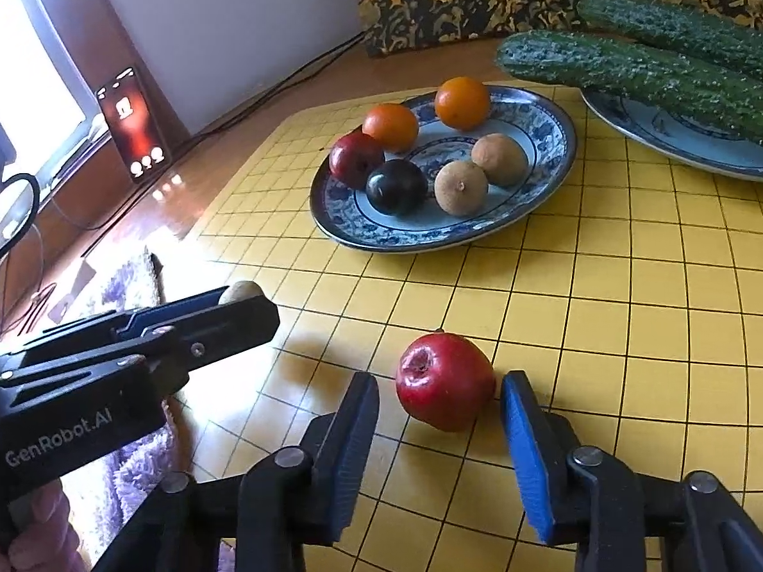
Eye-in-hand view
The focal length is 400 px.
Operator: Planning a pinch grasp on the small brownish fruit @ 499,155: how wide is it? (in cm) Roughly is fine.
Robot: 3 cm
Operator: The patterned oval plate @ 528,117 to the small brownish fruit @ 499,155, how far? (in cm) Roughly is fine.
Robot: 6 cm
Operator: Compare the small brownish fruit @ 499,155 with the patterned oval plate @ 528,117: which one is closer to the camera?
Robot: the small brownish fruit
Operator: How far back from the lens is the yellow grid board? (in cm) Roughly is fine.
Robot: 13 cm
